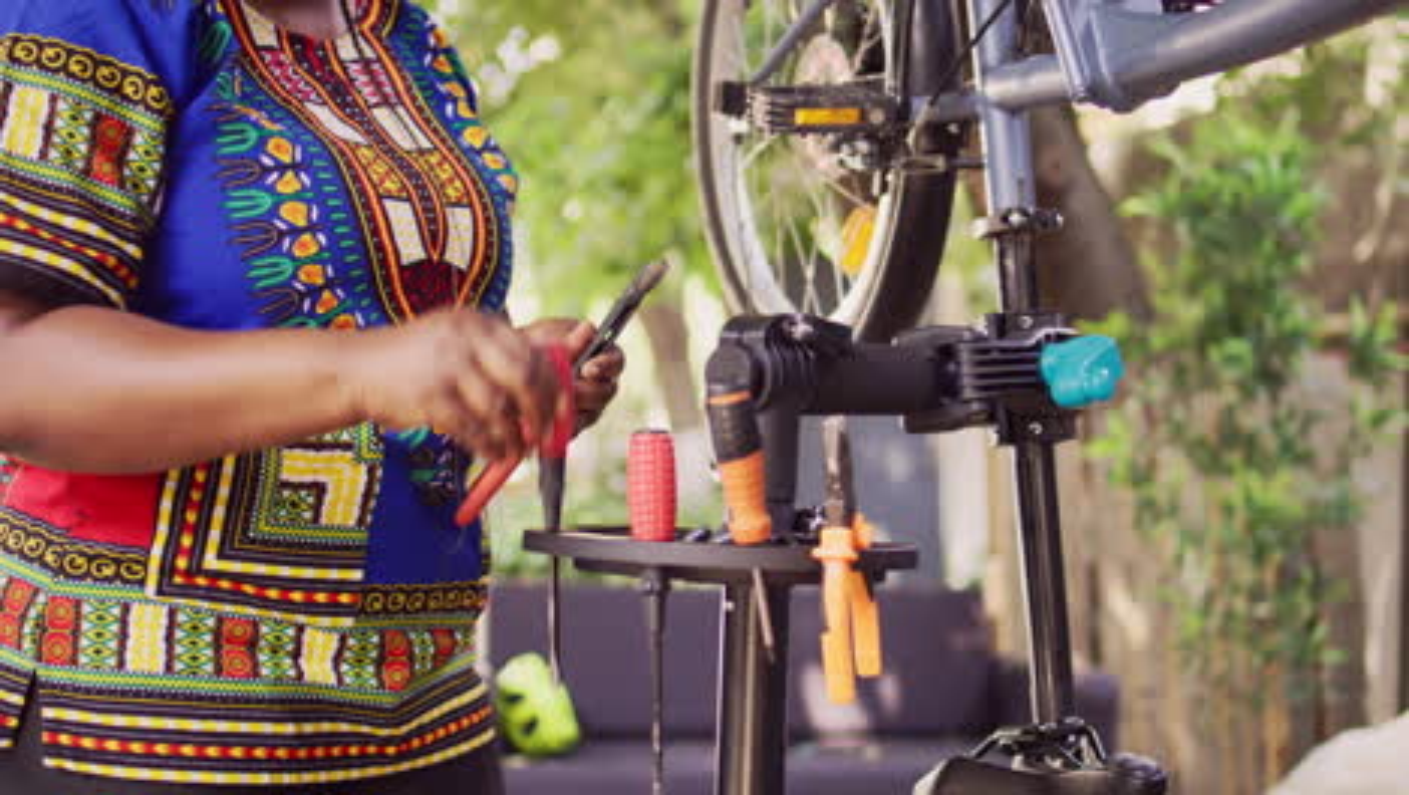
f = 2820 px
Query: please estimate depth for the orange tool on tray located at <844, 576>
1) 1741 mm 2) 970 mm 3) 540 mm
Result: 1
